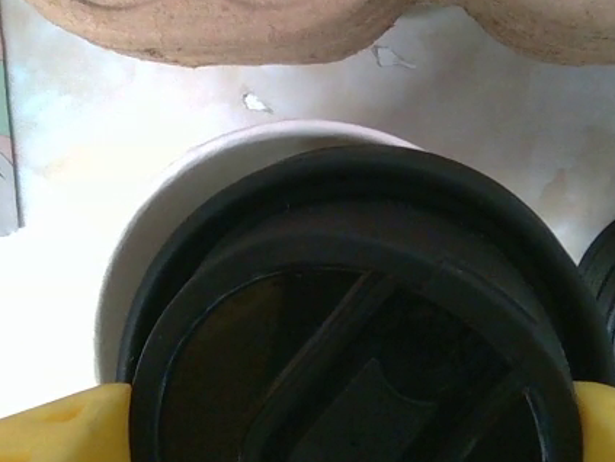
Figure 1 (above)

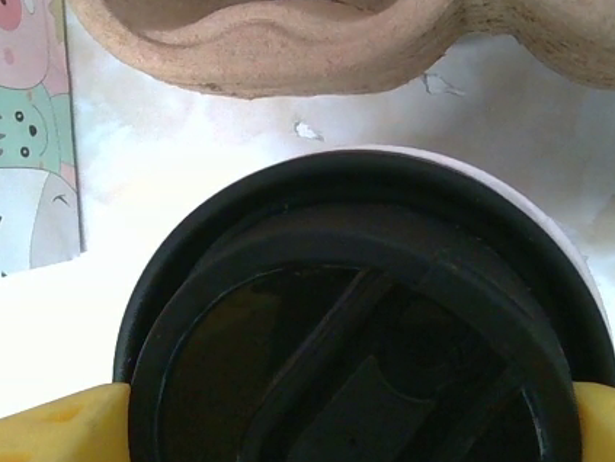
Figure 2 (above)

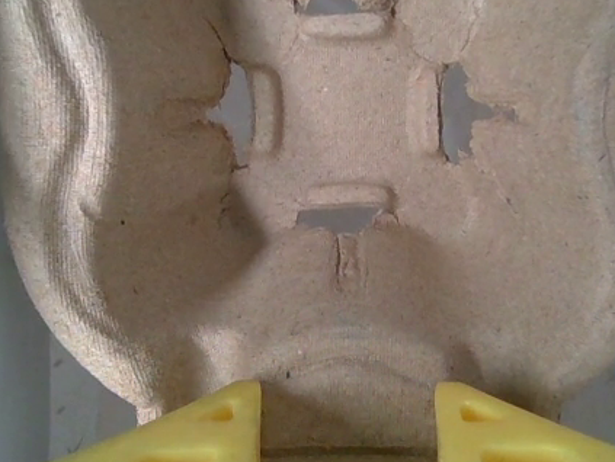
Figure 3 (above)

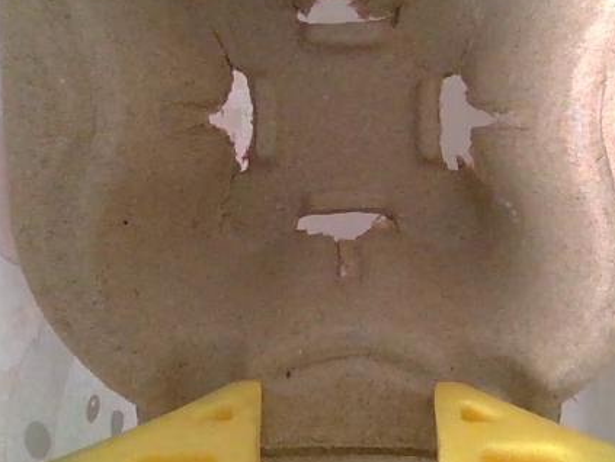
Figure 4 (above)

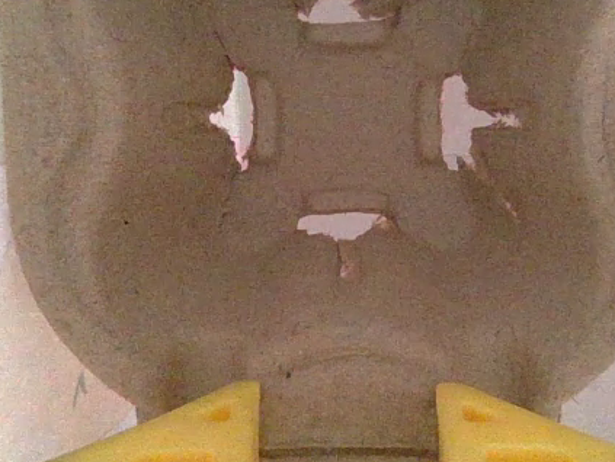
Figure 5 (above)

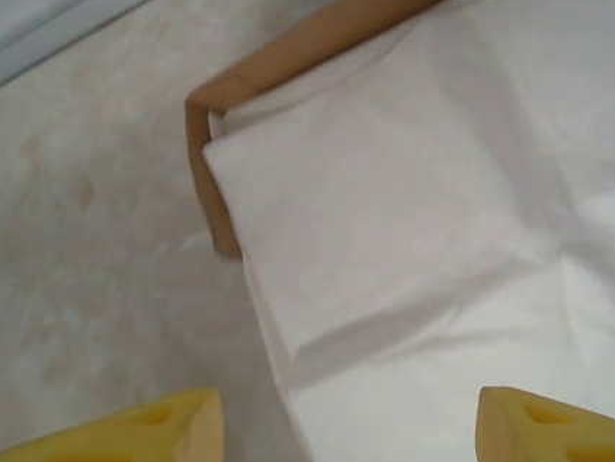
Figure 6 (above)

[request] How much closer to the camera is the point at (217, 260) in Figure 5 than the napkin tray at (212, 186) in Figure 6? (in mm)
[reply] 112
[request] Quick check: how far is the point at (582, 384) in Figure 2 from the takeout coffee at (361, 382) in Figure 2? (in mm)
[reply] 34
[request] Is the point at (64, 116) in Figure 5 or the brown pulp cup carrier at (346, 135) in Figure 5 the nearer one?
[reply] point at (64, 116) in Figure 5
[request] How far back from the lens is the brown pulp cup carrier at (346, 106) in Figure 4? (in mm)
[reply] 112
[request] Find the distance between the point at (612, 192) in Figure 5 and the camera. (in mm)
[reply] 84
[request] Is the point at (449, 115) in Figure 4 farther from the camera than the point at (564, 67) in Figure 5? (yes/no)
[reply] yes
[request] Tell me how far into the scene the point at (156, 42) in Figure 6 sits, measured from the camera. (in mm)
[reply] 296
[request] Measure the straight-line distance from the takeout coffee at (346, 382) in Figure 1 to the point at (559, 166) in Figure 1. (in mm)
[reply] 142
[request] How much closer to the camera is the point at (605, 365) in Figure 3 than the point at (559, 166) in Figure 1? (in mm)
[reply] 106
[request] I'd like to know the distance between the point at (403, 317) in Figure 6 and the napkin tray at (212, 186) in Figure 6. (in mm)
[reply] 85
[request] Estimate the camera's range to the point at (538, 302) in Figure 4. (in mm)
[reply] 96
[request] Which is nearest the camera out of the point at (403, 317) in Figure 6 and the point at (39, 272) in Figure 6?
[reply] point at (403, 317) in Figure 6
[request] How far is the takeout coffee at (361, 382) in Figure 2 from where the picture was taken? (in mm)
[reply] 89
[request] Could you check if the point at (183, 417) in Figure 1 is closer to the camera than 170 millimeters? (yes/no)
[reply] yes
